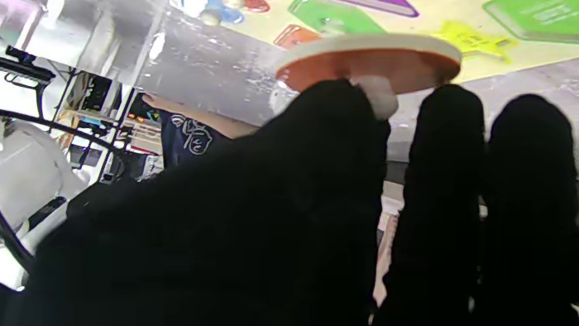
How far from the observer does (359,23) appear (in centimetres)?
23.3

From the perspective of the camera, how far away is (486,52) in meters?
0.21

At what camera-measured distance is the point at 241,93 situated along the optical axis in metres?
0.55

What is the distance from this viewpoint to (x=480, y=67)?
0.24 m

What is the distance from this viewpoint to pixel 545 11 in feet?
0.53

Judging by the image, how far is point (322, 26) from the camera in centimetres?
25.6

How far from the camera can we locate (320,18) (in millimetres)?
243
